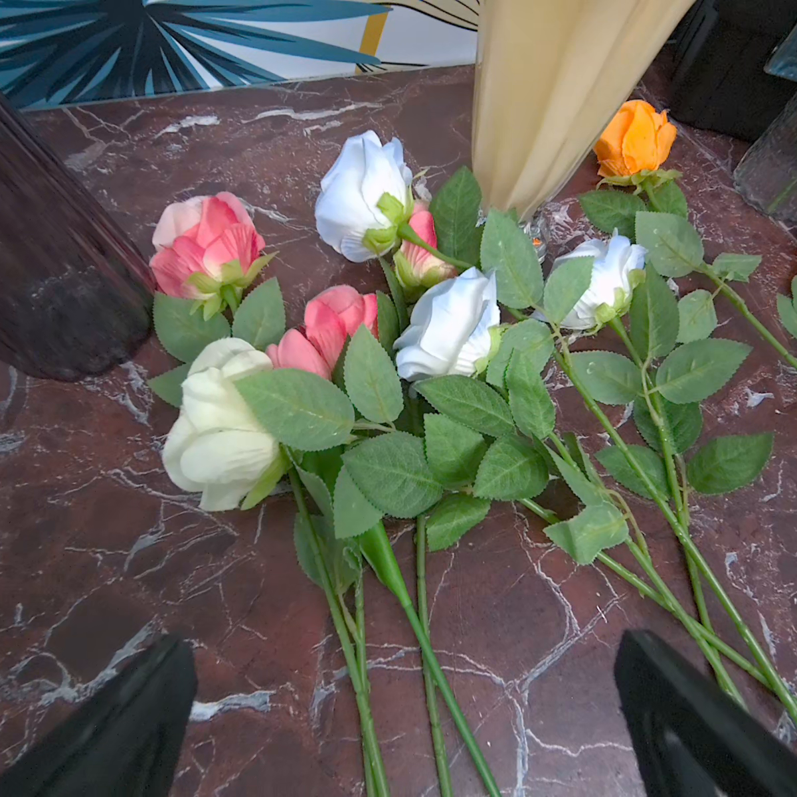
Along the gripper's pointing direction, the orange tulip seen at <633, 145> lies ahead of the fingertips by 37.1 centimeters.
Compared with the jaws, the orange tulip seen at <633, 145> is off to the right.
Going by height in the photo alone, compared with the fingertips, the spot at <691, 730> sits lower.
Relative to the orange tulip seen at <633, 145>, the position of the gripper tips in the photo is lower.
